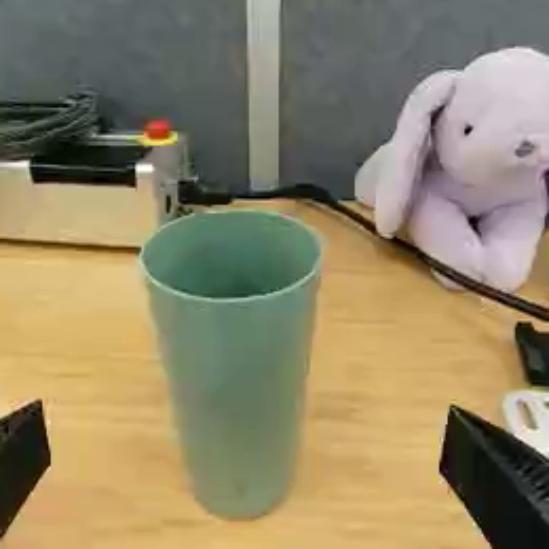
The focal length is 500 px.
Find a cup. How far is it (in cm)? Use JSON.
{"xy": [231, 275], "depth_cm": 28.2}
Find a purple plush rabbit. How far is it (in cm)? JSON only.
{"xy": [493, 155], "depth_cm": 41.4}
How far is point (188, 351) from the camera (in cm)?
22.0
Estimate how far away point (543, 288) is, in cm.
48.2
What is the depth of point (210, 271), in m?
0.277
